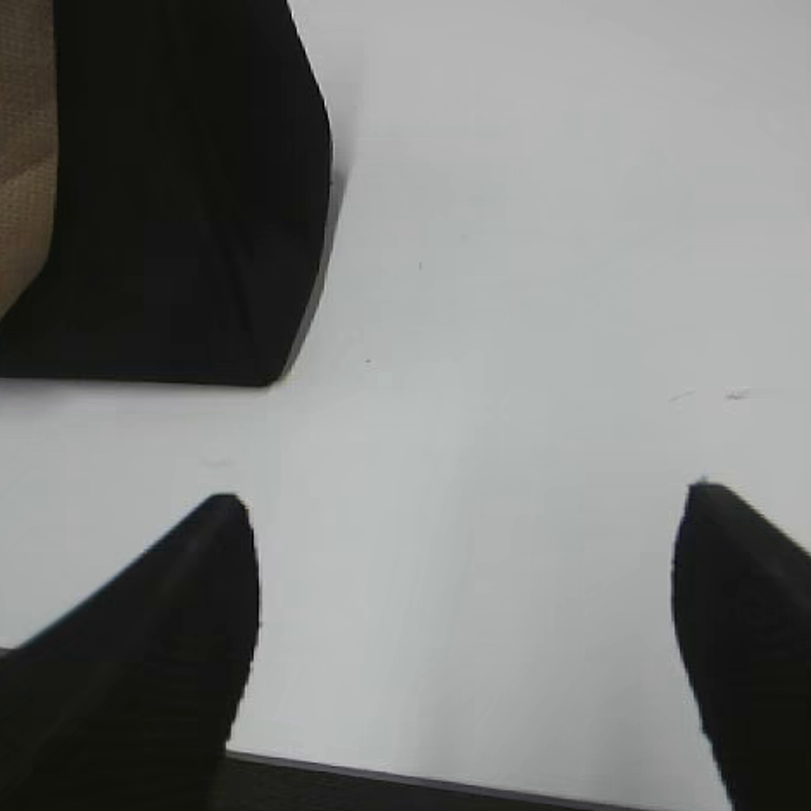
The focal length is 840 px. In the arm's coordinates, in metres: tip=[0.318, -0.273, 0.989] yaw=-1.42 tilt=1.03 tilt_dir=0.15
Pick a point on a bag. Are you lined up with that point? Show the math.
Bag: pixel (183, 207)
Spot straight below the gripper: (458, 805)
Gap right in the image ≈ -0.101 m
Gap up in the image ≈ 0.184 m
Image right, in the arm's axes = (cos(yaw), sin(yaw)) = (cos(-1.42), sin(-1.42)) = (0.150, -0.989)
Image up, in the arm's axes = (-sin(yaw), cos(yaw)) = (0.989, 0.150)
Move = gap right × image right + gap up × image up = -0.101 × (0.150, -0.989) + 0.184 × (0.989, 0.150) = (0.167, 0.127) m
Target = tip + move = (0.318, -0.273) + (0.167, 0.127) = (0.485, -0.146) m
Distance to move = √(0.167² + 0.127²) = 0.210 m
Lined up (within 0.02 m)? 0.210 ≥ 0.02, so no
